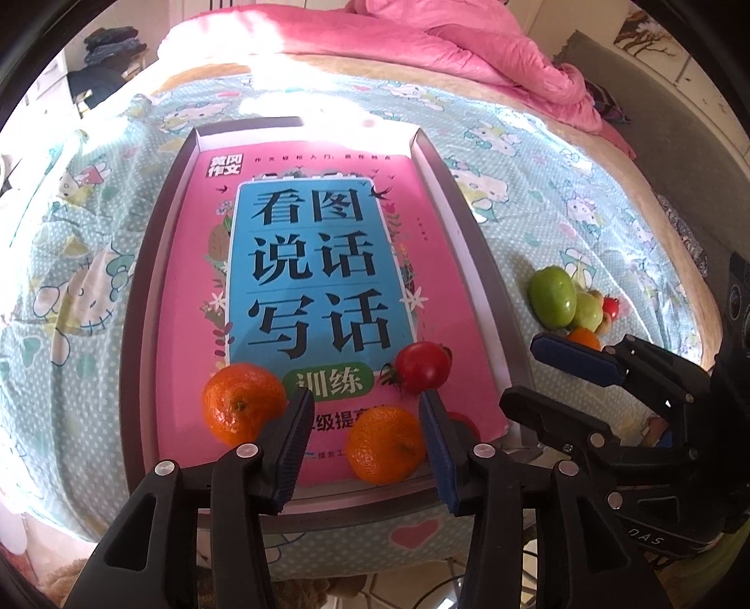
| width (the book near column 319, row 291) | 113 millimeters |
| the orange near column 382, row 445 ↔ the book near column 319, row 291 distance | 98 millimeters |
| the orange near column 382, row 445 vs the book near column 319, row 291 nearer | the orange |
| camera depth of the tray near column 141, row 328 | 127 millimeters |
